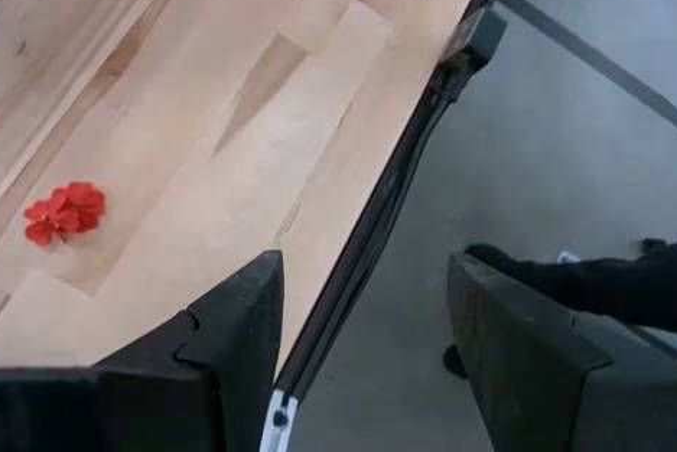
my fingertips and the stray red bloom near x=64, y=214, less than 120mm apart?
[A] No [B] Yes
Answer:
A
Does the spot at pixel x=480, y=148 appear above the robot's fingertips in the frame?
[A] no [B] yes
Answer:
B
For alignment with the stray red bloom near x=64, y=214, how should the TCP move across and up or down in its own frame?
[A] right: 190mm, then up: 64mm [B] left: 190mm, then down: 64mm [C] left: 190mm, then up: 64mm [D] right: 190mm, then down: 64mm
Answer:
B
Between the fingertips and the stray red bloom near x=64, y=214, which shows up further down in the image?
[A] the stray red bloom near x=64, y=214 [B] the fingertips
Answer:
B
